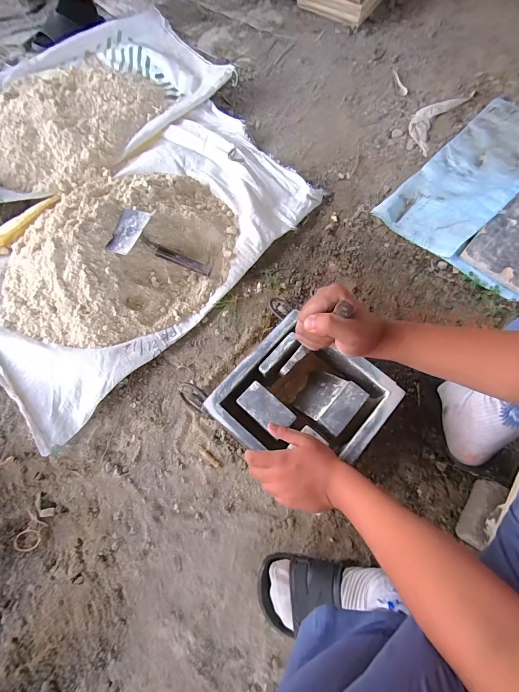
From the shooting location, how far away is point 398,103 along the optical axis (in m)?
0.994

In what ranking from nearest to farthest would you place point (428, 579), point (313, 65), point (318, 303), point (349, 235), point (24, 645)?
point (428, 579), point (318, 303), point (24, 645), point (349, 235), point (313, 65)

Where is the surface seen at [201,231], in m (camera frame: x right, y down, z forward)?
(-0.134, -0.262, 0.768)

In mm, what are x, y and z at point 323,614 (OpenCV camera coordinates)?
(81, 336, 419)

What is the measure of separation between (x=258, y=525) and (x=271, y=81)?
1209 mm

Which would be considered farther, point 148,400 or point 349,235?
point 349,235

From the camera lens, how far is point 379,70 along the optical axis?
104.7 centimetres

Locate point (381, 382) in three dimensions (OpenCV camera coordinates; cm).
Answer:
(20.7, 6.2, 56.6)

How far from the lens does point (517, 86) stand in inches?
40.38

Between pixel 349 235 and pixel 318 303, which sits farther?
pixel 349 235

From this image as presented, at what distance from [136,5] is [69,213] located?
92.7cm

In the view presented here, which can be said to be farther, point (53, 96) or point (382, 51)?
point (382, 51)

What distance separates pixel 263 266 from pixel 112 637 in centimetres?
76.0

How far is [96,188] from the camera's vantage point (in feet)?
2.641

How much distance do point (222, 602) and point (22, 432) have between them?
492mm

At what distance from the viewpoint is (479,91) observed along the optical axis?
101.4 centimetres

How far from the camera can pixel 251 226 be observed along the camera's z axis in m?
0.790

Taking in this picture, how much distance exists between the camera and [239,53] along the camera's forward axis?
1.062 m

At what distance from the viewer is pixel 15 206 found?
2.745 ft

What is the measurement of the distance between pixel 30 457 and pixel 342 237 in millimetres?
830

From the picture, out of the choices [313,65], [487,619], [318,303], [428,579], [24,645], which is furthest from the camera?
[313,65]

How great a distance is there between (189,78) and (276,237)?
23.77 inches

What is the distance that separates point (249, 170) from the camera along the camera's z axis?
85.8 cm
